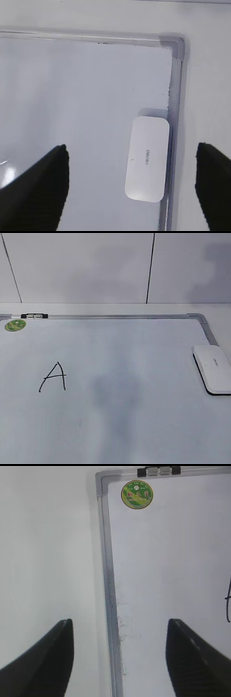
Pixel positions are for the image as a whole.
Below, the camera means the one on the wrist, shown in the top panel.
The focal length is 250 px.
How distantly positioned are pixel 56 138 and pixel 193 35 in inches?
12.48

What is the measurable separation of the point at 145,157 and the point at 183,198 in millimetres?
98

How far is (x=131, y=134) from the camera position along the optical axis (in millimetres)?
433

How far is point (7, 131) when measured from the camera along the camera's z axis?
0.475 metres

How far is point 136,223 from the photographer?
1.320 feet

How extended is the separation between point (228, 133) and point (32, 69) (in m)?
0.379

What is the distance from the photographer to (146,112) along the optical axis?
1.429ft

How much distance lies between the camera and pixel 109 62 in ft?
1.529

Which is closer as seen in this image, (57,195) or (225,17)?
(57,195)

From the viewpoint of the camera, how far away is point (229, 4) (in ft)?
1.487

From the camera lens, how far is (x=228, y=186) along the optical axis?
0.083 meters

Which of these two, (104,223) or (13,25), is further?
(13,25)

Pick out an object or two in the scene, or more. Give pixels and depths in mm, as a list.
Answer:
- eraser (147, 158): 391 mm

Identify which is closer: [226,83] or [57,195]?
[57,195]

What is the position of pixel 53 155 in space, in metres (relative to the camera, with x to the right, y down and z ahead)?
(-0.026, 0.017, 0.106)

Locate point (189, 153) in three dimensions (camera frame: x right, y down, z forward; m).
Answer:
(0.127, 0.066, 0.419)

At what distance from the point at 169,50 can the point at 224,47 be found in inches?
3.96

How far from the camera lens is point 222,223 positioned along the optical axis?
0.090 meters
